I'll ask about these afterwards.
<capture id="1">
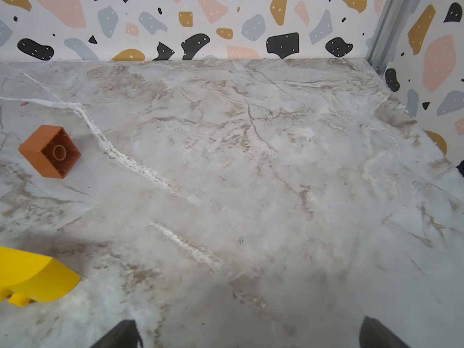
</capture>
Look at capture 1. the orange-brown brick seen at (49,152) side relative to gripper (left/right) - left
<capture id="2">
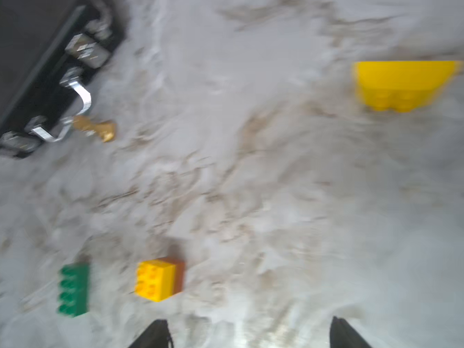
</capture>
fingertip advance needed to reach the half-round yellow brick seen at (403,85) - 118 mm
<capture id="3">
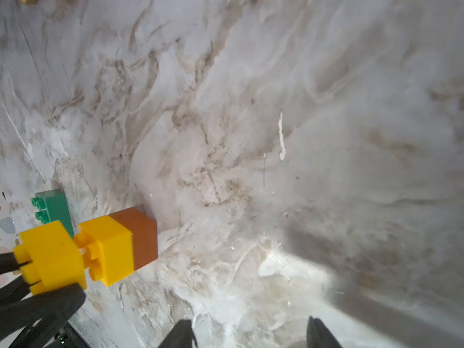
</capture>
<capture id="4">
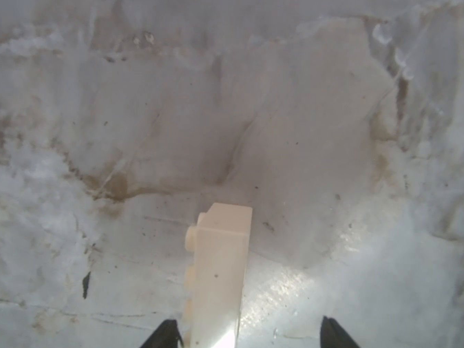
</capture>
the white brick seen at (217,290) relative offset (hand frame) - 14 mm left, 19 mm up, 2 mm forward
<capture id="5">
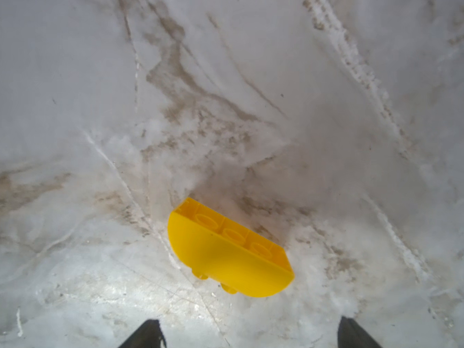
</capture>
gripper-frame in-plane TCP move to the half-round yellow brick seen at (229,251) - 10 mm left, 20 mm up
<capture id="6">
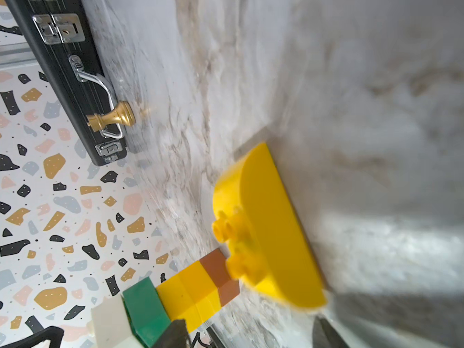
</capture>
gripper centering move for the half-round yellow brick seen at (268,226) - 6 mm right, 42 mm up
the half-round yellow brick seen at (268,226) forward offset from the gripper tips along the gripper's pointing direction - 8 mm
